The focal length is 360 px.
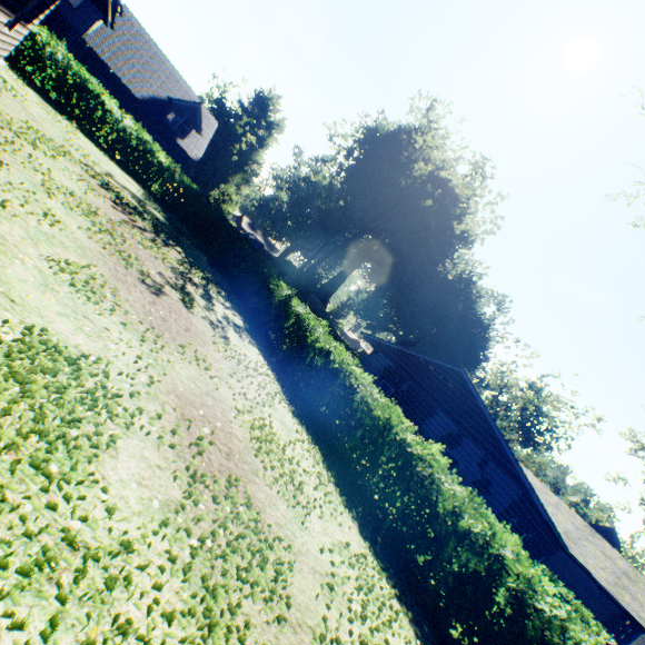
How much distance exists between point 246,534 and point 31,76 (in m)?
23.6

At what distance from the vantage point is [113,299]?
7.07 metres

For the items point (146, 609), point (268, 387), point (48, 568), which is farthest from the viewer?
point (268, 387)

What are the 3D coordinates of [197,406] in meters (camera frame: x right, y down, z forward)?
(-2.21, 1.48, 6.23)

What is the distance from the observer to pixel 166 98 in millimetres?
29169

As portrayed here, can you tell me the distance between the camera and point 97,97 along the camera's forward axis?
18395 millimetres

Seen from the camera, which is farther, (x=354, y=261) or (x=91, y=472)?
(x=354, y=261)

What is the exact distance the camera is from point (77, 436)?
12.1 ft

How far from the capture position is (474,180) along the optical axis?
46645 mm

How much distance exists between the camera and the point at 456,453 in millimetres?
16254

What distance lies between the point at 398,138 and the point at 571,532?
138ft

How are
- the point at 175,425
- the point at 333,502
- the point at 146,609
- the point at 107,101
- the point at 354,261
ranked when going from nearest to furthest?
the point at 146,609, the point at 175,425, the point at 333,502, the point at 107,101, the point at 354,261

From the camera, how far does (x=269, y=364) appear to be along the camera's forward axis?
1304 centimetres

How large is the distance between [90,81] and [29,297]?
19787mm

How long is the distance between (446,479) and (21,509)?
9.00 meters

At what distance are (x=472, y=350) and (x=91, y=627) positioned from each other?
191 feet

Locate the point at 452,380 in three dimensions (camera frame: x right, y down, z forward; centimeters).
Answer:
(650, 291, 1814)

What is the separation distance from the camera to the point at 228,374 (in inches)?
339

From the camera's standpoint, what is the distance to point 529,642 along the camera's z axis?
22.2 ft

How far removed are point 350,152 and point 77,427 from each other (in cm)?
5110

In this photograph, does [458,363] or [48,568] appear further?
[458,363]

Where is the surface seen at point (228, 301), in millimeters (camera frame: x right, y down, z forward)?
(-4159, -926, 15593)
